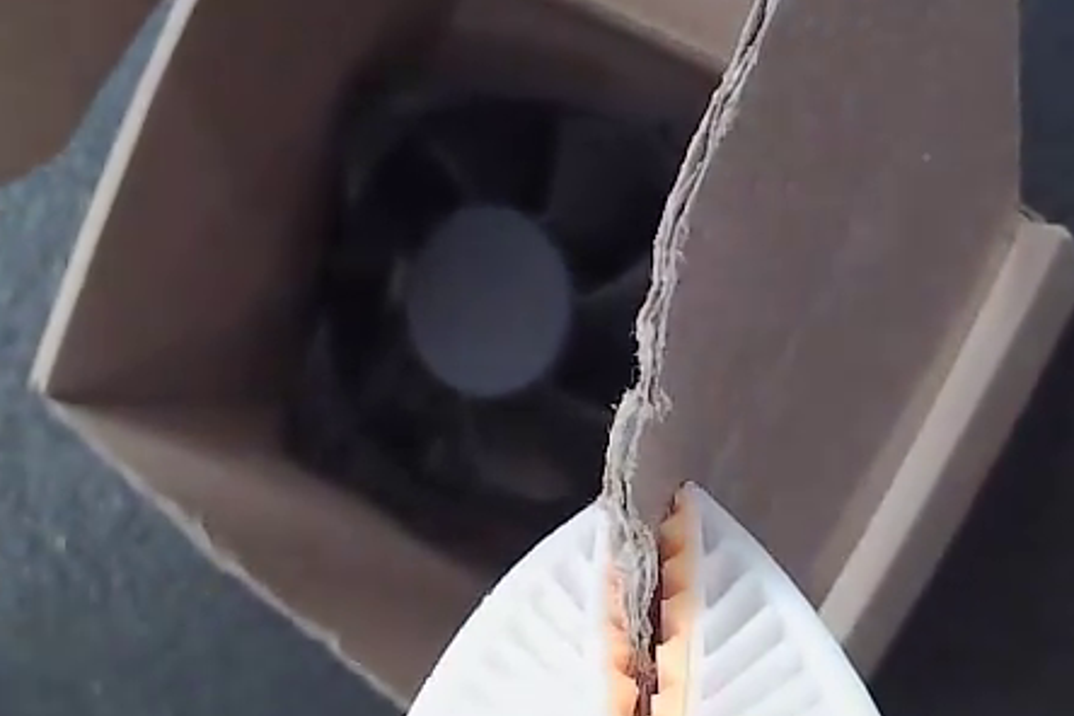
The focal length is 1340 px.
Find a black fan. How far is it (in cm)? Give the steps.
Position in the image: (482, 301)
Opposite edges: (436, 526), (523, 99)
Span in the image = √((523 - 436)² + (526 - 99)²) = 436 px
Physical span ≈ 9.9 cm
Distance = focal length · physical span / span in the image = 1340 · 9.9 / 436 = 30.4 cm
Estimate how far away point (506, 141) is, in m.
0.294
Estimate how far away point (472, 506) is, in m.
0.300
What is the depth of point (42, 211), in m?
0.386
